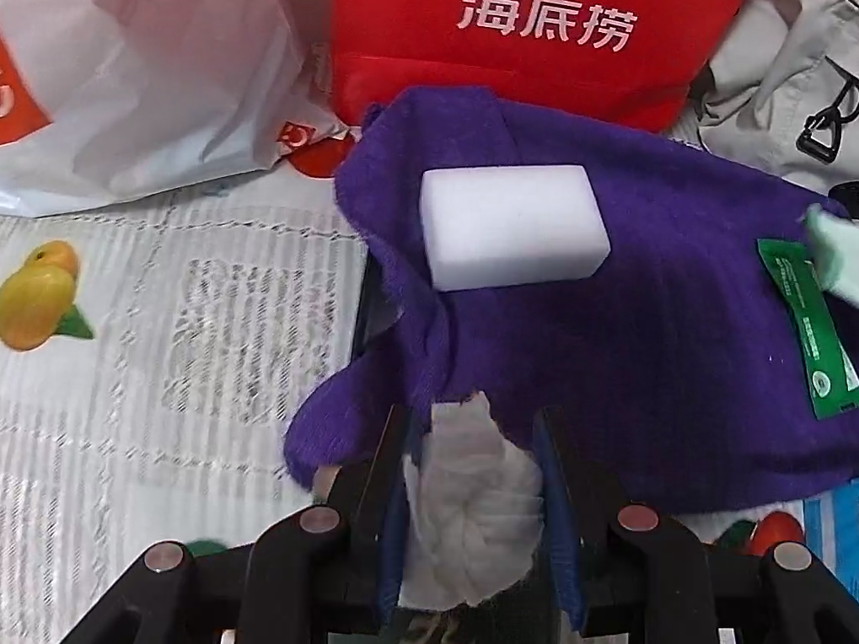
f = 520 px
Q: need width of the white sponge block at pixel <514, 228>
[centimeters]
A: around 5.6 cm
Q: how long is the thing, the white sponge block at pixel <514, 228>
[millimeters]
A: around 84 mm
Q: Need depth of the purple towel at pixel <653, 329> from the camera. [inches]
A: around 10.2 in
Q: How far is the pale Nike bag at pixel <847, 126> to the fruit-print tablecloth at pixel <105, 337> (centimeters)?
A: around 46.0 cm
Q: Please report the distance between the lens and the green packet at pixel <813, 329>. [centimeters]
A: around 28.5 cm
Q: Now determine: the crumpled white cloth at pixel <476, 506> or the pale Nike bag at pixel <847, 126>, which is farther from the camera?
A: the pale Nike bag
